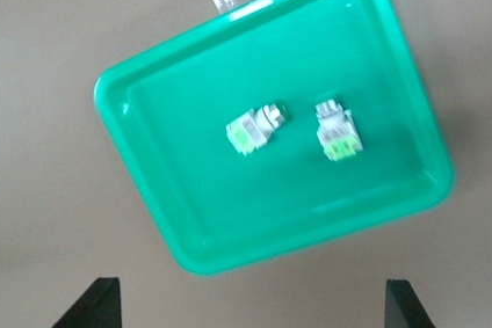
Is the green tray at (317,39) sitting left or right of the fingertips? Right.
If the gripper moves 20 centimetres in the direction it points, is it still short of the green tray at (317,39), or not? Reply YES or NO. YES.
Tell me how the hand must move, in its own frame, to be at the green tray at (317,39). Right by 4.5 centimetres / up by 11.8 centimetres / forward by 31.7 centimetres.
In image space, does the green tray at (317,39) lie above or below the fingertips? Above.
